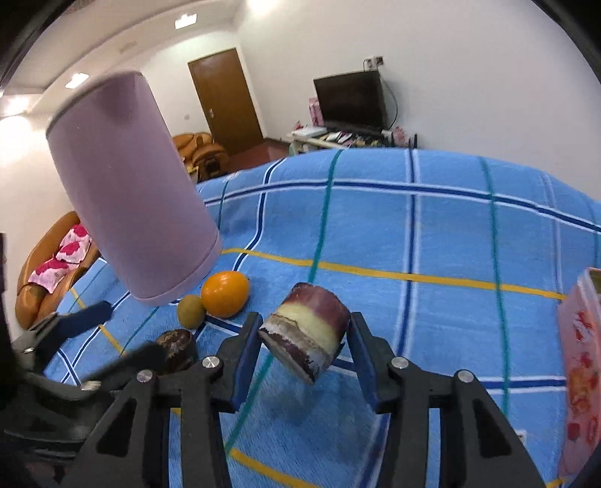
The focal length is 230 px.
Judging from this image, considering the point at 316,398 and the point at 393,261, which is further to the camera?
the point at 393,261

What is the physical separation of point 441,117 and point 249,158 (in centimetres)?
305.5

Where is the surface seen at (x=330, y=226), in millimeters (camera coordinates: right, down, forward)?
(25, -29, 204)

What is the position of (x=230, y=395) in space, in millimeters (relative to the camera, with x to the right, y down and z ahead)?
(-24, 45, 64)

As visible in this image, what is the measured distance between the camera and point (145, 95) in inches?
5.04

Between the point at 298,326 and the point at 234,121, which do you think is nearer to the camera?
the point at 298,326

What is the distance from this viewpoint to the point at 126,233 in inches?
6.27

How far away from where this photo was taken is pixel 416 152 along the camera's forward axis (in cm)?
19.5

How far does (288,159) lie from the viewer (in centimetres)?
25.5

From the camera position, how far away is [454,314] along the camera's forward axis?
0.133 meters

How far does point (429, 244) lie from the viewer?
0.170m

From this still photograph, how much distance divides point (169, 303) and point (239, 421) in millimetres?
148

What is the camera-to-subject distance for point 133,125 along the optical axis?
12.6 centimetres

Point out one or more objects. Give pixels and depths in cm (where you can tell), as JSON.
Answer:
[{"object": "blue checked cloth", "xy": [431, 240], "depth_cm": 17.0}, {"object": "pink box", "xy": [580, 379]}]

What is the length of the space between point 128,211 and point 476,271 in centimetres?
29.1

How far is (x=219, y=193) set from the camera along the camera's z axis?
0.975 ft

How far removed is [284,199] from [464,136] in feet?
4.273
